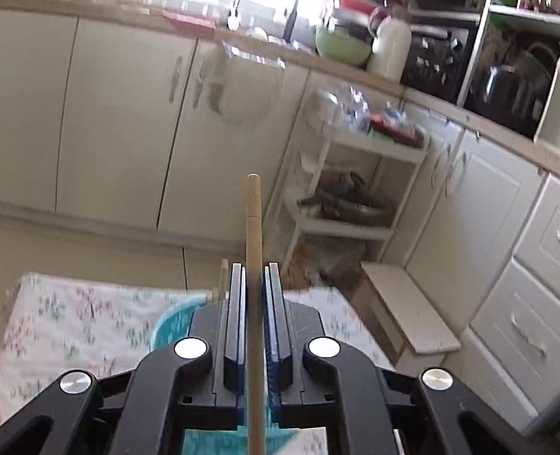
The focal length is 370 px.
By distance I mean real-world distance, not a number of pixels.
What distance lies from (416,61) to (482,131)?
0.624 m

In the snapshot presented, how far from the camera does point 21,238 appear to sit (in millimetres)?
1041

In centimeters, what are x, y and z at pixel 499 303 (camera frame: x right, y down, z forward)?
(55.4, 20.5, 80.7)

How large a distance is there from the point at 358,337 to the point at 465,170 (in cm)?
66.5

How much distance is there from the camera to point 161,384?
72 mm

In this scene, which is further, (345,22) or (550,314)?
(345,22)

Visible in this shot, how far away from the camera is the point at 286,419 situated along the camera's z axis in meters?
0.076

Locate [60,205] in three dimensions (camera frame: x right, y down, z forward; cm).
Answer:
(-74.9, -5.9, 111.3)

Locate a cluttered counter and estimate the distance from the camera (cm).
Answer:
[431, 80], 129.0 cm

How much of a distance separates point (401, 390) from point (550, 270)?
0.834m

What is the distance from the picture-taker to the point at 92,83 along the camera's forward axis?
0.940 meters

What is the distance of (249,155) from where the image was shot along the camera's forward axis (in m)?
1.197

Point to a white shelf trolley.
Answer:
(346, 182)

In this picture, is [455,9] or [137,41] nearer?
[137,41]

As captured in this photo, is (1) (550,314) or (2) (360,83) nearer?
(1) (550,314)

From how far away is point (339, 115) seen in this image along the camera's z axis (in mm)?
963

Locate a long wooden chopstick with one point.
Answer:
(253, 224)

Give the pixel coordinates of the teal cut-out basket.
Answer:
(169, 323)

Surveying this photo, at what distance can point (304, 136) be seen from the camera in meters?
1.151

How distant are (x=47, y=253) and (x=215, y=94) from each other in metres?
0.752

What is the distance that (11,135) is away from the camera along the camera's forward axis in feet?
3.061
